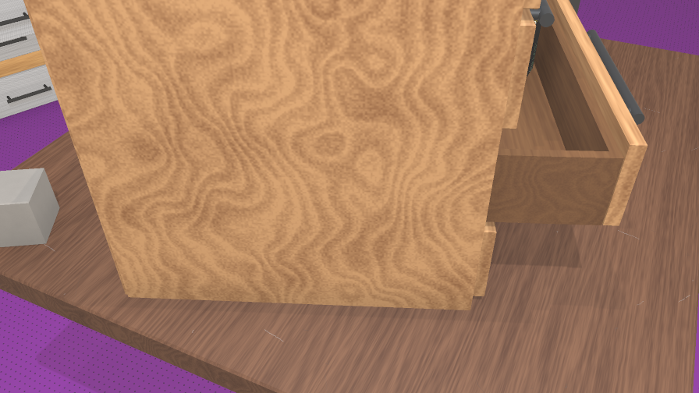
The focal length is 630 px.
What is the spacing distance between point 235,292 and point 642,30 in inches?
93.97

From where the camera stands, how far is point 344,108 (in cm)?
41.0

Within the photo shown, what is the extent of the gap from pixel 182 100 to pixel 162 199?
9.1 cm

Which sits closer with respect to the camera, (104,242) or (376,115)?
(376,115)

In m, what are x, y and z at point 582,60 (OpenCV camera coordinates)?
(0.198, -0.116, 0.534)

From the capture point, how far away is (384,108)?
40.9 cm

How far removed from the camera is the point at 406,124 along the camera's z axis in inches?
16.35

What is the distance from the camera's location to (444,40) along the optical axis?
376 millimetres

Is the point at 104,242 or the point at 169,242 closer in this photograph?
the point at 169,242

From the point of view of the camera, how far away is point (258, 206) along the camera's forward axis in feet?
1.536

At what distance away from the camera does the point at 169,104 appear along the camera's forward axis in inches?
16.38

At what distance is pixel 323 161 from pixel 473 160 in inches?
4.06

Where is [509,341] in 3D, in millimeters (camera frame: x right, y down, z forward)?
(128, 116, 504)

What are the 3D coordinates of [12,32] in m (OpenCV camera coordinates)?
(-0.960, -0.468, 1.791)

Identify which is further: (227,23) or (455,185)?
(455,185)

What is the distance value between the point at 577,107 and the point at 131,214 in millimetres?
367

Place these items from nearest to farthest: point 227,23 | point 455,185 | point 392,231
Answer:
point 227,23 < point 455,185 < point 392,231

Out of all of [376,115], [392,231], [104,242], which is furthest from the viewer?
[104,242]

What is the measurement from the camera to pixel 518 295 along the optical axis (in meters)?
0.541

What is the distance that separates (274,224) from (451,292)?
0.514ft

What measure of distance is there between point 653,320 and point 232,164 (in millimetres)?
364

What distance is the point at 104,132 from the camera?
0.433 m

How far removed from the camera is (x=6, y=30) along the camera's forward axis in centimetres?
177.8
